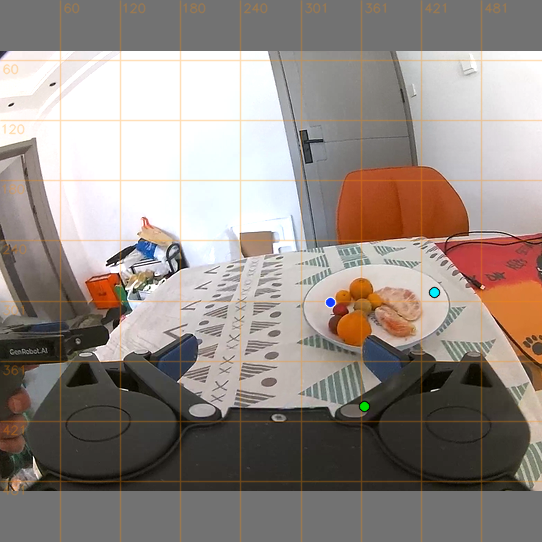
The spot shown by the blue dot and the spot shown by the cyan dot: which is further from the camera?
The spot shown by the blue dot
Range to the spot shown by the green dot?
5.6 centimetres
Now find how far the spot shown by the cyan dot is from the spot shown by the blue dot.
16.0 centimetres
